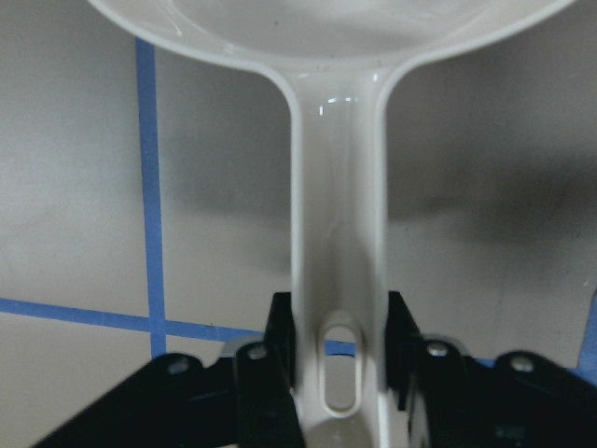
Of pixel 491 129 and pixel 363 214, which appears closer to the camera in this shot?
pixel 363 214

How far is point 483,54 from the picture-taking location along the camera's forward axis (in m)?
0.20

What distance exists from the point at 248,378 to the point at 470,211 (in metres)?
0.16

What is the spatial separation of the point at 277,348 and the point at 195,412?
0.02 metres

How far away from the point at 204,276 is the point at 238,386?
150mm

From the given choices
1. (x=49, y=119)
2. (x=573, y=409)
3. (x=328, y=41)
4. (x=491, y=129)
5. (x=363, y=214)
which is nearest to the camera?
(x=573, y=409)

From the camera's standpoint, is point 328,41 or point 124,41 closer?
point 328,41

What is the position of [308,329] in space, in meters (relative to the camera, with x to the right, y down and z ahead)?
(0.001, 0.036, 0.144)

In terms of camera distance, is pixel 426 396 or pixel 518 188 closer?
pixel 426 396

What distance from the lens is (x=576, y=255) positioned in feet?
0.70

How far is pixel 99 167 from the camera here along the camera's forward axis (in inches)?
9.08

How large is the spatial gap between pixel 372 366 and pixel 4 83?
0.754ft

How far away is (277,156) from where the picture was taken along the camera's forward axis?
0.717ft

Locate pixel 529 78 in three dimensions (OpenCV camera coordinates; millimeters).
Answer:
(101, -65, 197)

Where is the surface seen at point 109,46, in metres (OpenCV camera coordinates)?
(-0.097, -0.086, 0.214)

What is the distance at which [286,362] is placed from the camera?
10.9cm

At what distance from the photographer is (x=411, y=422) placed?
99mm

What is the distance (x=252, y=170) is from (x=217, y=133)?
0.082 feet

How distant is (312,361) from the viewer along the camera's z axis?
144 mm

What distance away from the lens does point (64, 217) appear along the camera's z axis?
0.788ft

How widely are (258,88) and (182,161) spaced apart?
0.06 meters

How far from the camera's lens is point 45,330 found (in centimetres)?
26.0

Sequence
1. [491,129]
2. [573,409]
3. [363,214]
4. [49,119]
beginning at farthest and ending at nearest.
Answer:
1. [49,119]
2. [491,129]
3. [363,214]
4. [573,409]
